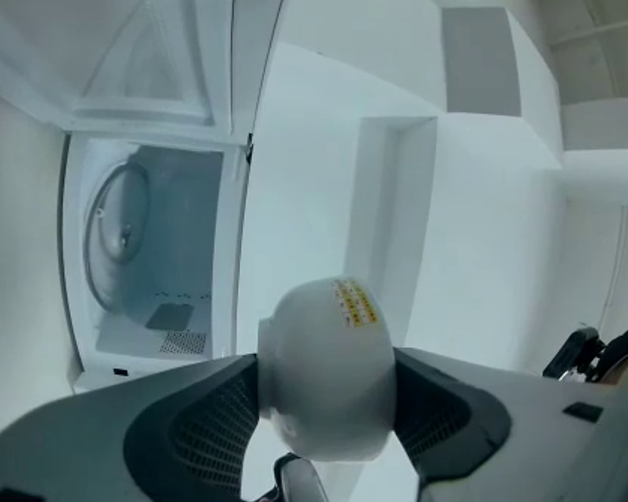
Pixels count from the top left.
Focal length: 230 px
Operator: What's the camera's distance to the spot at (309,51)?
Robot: 33.1 cm
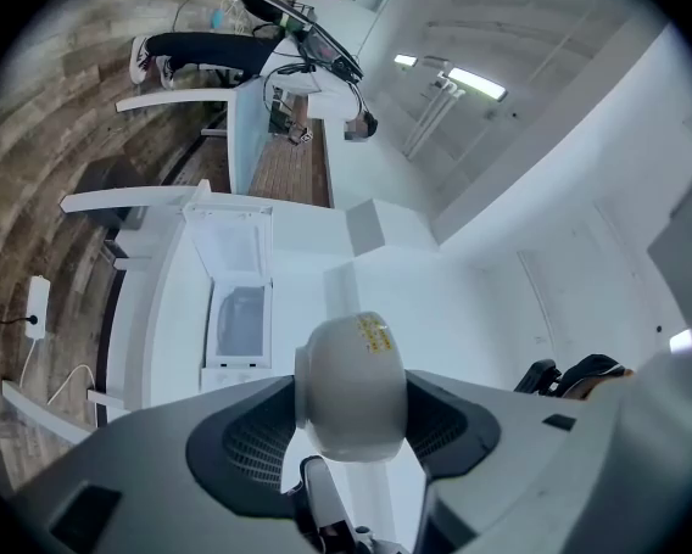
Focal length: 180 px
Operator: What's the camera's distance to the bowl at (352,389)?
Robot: 8.4 cm
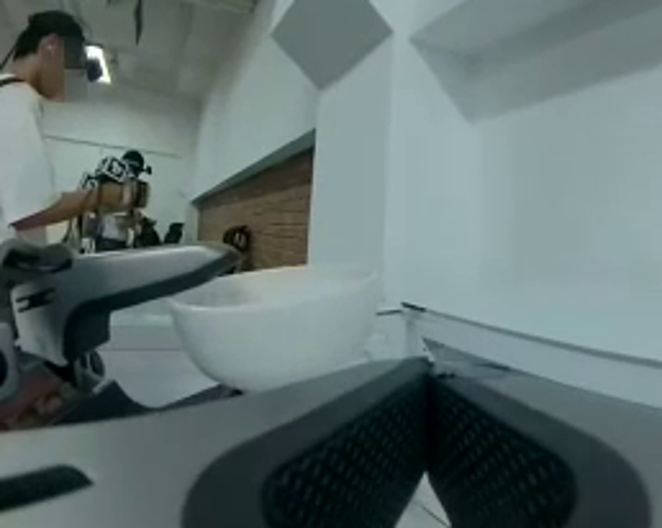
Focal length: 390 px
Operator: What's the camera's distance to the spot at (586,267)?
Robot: 48.4 cm
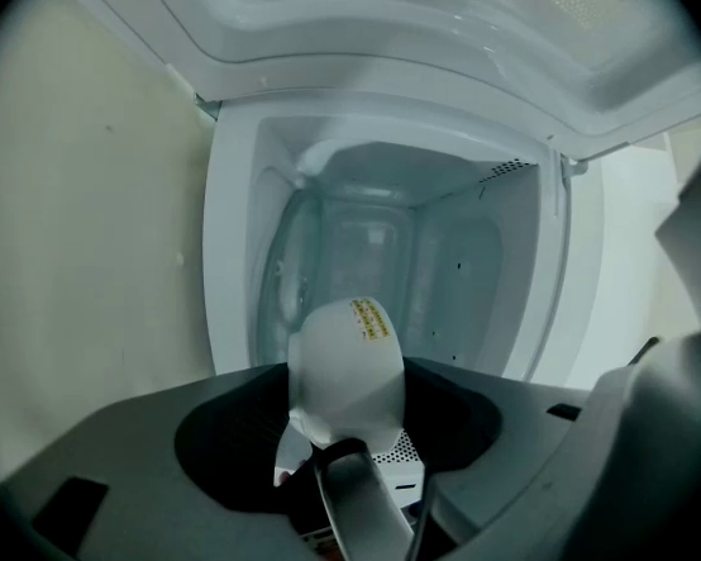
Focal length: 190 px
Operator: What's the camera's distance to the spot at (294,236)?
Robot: 16.0 cm
